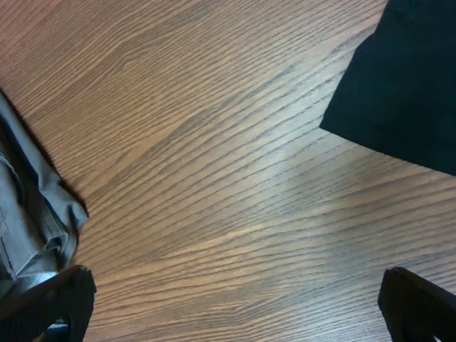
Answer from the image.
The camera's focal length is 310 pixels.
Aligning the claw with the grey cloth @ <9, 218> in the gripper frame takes 279 mm to the left and 138 mm down.
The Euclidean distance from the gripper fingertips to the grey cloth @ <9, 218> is 394 mm.
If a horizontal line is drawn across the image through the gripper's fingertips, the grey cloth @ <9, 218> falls above it.
